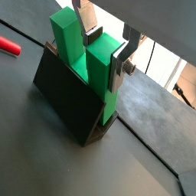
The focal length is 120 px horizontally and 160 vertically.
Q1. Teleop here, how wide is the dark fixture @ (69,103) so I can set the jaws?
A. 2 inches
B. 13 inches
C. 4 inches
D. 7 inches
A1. A

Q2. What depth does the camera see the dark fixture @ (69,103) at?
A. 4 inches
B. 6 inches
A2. B

